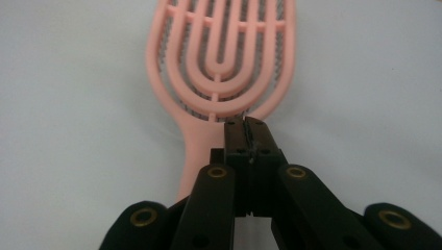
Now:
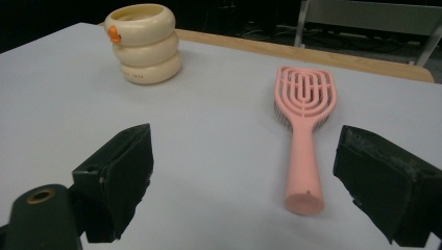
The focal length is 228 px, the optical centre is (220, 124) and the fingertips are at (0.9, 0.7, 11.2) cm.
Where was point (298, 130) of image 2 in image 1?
[193, 161]
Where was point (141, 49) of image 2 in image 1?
out of view
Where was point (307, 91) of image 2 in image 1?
[229, 42]
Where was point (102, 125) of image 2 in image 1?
out of view
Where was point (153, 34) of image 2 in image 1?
out of view
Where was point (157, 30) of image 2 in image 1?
out of view
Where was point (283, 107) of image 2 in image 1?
[163, 96]
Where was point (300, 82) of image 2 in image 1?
[218, 14]
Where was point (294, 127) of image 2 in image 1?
[188, 151]
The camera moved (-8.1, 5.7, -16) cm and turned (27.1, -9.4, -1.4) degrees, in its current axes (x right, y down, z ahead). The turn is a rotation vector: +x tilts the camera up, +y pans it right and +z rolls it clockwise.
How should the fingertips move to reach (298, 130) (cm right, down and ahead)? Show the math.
In image 1: (193, 161)
Lens distortion: small
With the camera's turn undone = (193, 161) rotated by (-27.1, 9.4, 1.4) degrees = (227, 291)
Shift in y = 291 - 130 = 161 px
Pixels from centre = 291 - 124 = 167 px
Depth = (focal length × move down - pixels from centre × move ahead) / shift = (228 × 5.7 - 167 × (-16)) / 161 = (1299.6 - (-2672)) / 161 = 3971.6 / 161 = 24.7 cm
Right of the camera = (x - centre x) × depth / focal length = (298 - 220) × 24.7 / 228 = 8.4 cm
Down from the camera = (y - centre y) × depth / focal length = (130 - 124) × 24.7 / 228 = 0.6 cm
Offset = (right, down, depth) - fingertips = (8.4, 0.6, 24.7) - (0.9, 0.7, 11.2) = (7.5, -0.1, 13.5) cm
Between the fingers? no
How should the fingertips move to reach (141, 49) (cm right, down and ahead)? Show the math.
In image 1: out of view, so can't triangulate
Depth by eye ≈ 32.3 cm
Right of the camera ≈ -11.3 cm
Down from the camera ≈ -10.8 cm
Offset = (right, down, depth) - fingertips = (-11.3, -10.8, 32.3) - (0.9, 0.7, 11.2) = (-12.2, -11.5, 21.1) cm
Between the fingers? no
